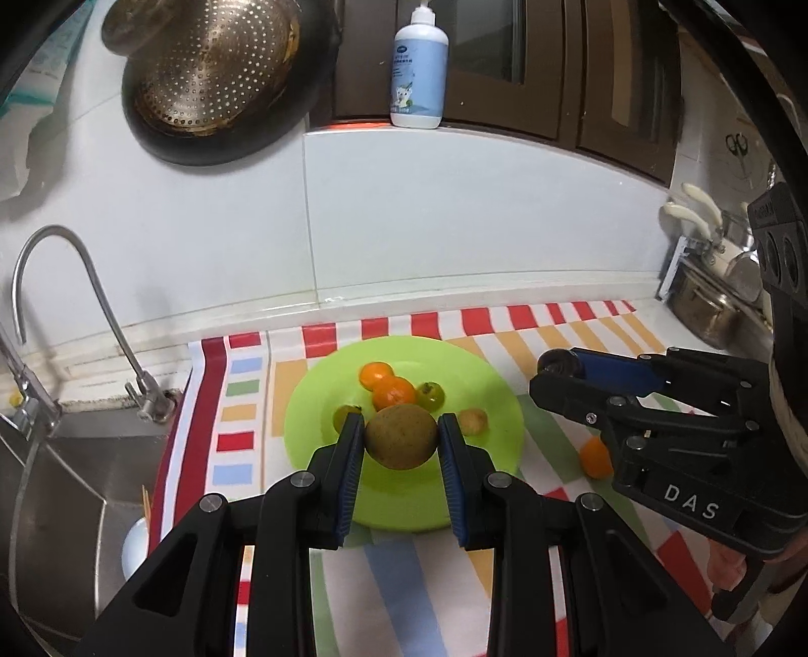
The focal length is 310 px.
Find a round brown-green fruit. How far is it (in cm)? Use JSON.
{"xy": [402, 434], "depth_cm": 10.8}
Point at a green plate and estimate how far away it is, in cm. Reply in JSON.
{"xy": [397, 500], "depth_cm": 21.6}
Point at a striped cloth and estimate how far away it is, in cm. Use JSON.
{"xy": [388, 594], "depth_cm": 16.5}
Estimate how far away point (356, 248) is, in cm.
34.2
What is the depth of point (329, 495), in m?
0.075
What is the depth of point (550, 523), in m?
0.064
